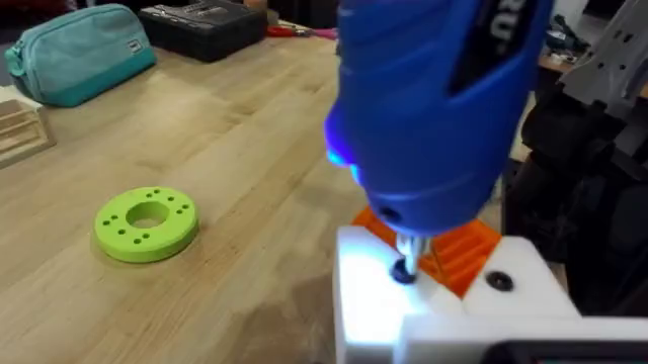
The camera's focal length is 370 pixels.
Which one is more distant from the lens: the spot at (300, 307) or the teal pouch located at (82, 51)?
I think the teal pouch located at (82, 51).

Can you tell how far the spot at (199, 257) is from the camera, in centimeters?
34.4 centimeters or so.

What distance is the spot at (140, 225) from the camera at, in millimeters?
Maybe 360 millimeters.

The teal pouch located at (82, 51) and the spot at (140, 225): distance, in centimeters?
Close to 32.1 centimeters.

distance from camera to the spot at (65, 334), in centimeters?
Estimated at 27.0 centimeters.

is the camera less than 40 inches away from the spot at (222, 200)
Yes

